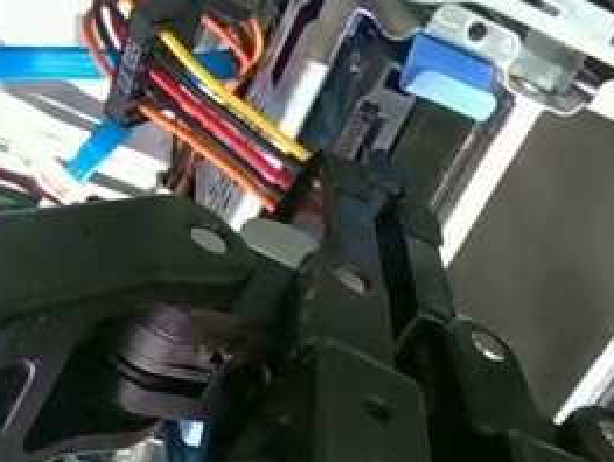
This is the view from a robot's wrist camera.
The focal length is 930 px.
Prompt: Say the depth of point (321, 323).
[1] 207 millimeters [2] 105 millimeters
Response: [2]

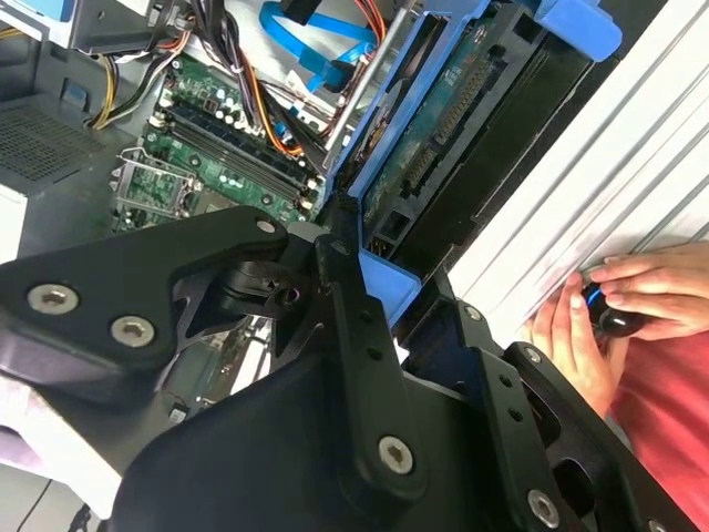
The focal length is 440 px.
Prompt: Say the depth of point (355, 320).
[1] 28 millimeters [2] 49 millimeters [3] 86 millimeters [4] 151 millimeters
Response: [3]

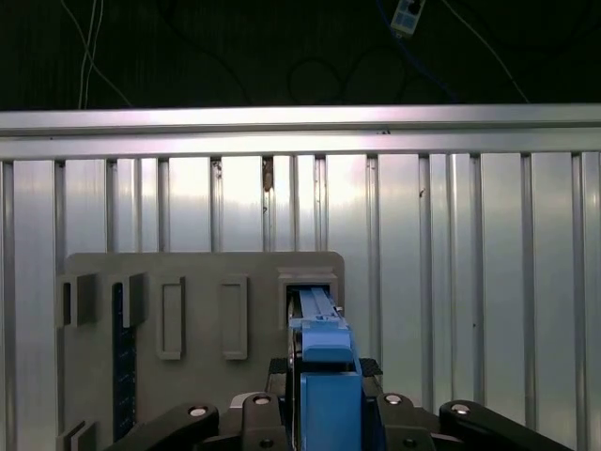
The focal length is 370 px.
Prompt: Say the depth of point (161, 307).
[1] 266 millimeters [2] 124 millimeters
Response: [1]

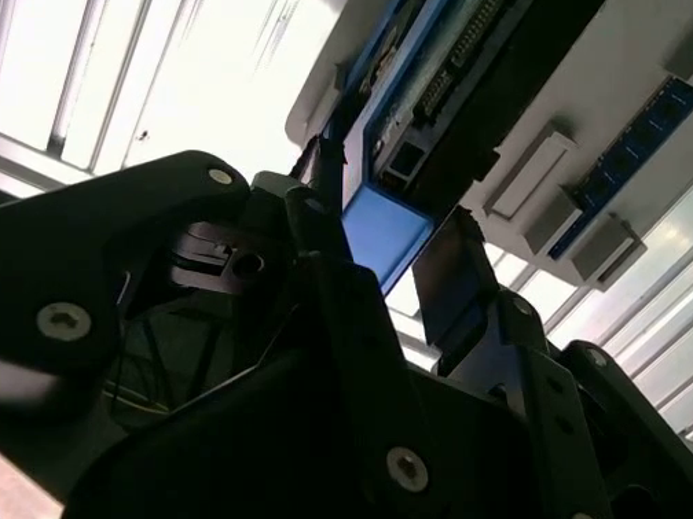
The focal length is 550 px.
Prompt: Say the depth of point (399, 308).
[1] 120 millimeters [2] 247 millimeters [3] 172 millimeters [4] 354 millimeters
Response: [4]

